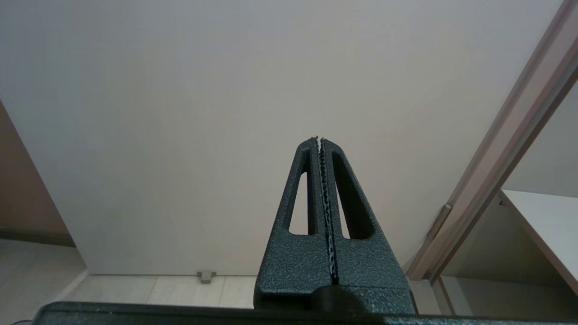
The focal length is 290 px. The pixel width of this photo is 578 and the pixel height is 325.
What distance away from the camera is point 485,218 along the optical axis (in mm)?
654

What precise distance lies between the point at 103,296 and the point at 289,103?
745mm

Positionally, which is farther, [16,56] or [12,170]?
[12,170]

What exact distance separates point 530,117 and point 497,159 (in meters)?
0.099

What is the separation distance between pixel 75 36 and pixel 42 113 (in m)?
0.176

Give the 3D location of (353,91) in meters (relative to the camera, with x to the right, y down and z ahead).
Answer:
(0.114, -0.127, 0.497)

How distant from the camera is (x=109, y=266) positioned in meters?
0.799

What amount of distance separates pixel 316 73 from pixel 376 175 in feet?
0.876

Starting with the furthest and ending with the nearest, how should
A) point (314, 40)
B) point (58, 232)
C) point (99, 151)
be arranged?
point (58, 232)
point (99, 151)
point (314, 40)

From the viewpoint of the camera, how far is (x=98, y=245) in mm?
734

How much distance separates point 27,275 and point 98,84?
0.716 meters

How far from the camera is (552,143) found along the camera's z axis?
0.528 m

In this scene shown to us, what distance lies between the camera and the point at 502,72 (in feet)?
1.593

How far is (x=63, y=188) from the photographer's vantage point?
0.618 meters

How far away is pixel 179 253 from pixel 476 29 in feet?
2.631

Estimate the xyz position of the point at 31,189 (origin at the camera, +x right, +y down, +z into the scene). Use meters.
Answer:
(-0.729, 0.073, 0.806)

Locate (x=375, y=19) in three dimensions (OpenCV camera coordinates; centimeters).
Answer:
(13.2, -21.9, 42.8)

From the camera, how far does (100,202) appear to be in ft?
2.104

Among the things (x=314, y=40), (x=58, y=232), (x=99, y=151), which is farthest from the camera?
(x=58, y=232)

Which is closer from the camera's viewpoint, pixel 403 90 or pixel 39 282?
pixel 403 90

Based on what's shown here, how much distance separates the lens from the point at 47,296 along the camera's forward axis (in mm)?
776

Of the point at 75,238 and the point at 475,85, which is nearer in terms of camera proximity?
the point at 475,85

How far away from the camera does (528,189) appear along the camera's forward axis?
0.596 m
